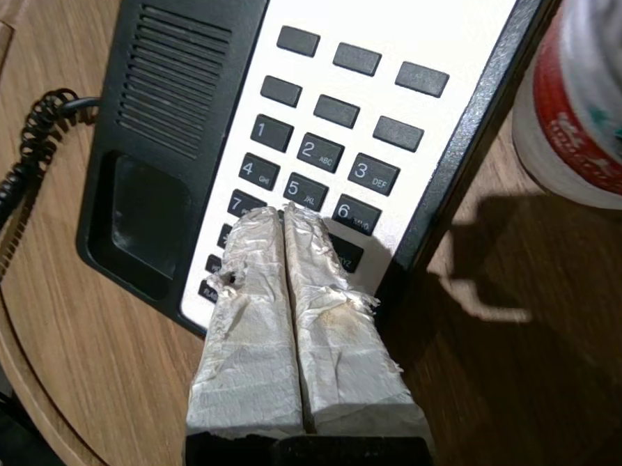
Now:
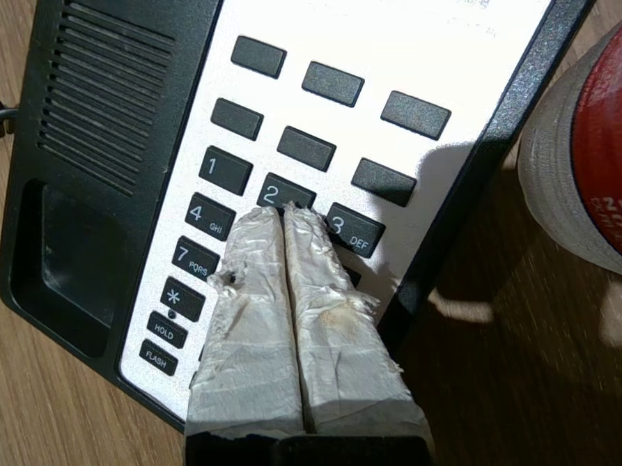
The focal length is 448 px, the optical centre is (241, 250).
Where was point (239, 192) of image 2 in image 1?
[283, 150]
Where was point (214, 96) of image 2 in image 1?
[263, 74]
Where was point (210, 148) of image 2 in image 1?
[259, 115]
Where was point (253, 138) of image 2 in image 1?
[294, 105]
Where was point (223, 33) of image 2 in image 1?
[270, 24]
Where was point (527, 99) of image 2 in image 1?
[507, 62]
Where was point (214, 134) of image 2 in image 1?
[263, 104]
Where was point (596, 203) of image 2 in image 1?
[550, 128]
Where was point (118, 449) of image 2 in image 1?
[173, 391]
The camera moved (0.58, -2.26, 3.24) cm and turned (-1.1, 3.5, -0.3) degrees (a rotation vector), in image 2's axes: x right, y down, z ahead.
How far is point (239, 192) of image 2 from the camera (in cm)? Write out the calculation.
Same point in image 1: (283, 150)
Lens distortion: small
Corrected for the turn = (283, 150) rotated by (1.1, -3.5, 0.3) degrees = (256, 141)
Parallax in y = 141 - 192 = -51 px
Pixels from centre = 141 - 250 = -109 px
Depth = (focal length × move down - pixels from centre × move ahead) / parallax = (448 × (-2.26) - (-109) × 3.24) / (-51) = (-1012.48 - (-353.16)) / (-51) = -659.32 / (-51) = 12.9 cm
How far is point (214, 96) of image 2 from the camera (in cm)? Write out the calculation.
Same point in image 1: (263, 74)
Lens distortion: small
Corrected for the turn = (263, 74) rotated by (1.1, -3.5, 0.3) degrees = (237, 64)
Parallax in y = 64 - 96 = -32 px
Pixels from centre = 64 - 250 = -186 px
Depth = (focal length × move down - pixels from centre × move ahead) / parallax = (448 × (-2.26) - (-186) × 3.24) / (-32) = (-1012.48 - (-602.64)) / (-32) = -409.84 / (-32) = 12.8 cm
